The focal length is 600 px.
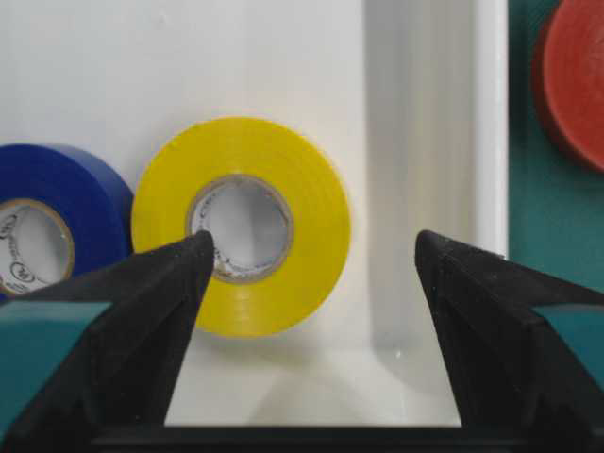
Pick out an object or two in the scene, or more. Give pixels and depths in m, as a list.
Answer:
- yellow roll (311, 227): 0.201 m
- blue roll (85, 188): 0.211 m

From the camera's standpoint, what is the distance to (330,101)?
215 mm

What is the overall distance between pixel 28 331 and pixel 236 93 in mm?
152

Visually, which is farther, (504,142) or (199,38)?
(199,38)

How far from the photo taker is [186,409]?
0.707 ft

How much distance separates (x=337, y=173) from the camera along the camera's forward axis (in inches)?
8.03

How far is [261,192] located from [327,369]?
0.225 ft

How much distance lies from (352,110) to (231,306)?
80mm

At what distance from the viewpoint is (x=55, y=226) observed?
0.741 feet

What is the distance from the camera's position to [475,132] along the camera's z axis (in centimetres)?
16.9

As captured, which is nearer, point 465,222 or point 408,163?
point 465,222

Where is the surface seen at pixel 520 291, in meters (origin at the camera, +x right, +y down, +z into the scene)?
(0.036, 0.012, 0.099)

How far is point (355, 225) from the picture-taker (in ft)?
0.716

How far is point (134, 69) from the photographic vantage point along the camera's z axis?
0.224m

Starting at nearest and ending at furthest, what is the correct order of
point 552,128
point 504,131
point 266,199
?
point 504,131
point 552,128
point 266,199

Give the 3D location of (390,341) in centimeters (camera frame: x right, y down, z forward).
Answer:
(3.4, 4.6, 22.1)

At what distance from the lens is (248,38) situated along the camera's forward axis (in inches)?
8.55

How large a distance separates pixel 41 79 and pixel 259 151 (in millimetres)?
93
